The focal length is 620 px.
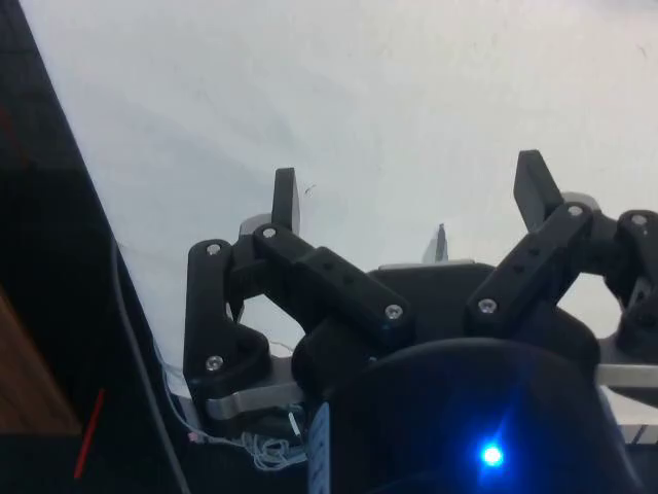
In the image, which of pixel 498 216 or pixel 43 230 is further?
pixel 43 230

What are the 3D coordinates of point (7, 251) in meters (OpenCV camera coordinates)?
(-0.801, -0.016, 1.565)

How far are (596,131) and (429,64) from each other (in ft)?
0.604

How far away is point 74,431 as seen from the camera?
1110mm

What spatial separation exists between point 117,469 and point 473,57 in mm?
926

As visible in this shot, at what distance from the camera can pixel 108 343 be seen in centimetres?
124.9

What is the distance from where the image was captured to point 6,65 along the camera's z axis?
1393 millimetres

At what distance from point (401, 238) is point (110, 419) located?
724 mm

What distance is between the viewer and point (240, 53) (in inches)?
22.21

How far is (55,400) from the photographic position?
1.036 m

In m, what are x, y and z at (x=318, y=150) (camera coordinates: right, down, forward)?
(-0.013, -0.110, 0.637)

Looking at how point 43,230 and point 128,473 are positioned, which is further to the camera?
point 43,230

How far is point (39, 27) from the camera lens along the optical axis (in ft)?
1.815

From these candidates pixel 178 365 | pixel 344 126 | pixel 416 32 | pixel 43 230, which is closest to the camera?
pixel 416 32

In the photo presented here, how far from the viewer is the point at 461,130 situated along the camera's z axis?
61.5 centimetres

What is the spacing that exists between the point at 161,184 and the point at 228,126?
11.1 cm

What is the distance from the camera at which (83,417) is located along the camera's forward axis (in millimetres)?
1148

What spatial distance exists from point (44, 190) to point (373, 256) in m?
1.192

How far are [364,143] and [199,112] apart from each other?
0.539 feet

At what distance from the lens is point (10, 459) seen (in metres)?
1.096

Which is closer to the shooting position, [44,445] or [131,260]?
[131,260]

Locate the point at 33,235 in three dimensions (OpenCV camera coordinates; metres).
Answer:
(-0.742, -0.057, 1.573)

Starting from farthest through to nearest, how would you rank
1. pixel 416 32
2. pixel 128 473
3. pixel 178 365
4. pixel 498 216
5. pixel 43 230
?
pixel 43 230, pixel 128 473, pixel 178 365, pixel 498 216, pixel 416 32
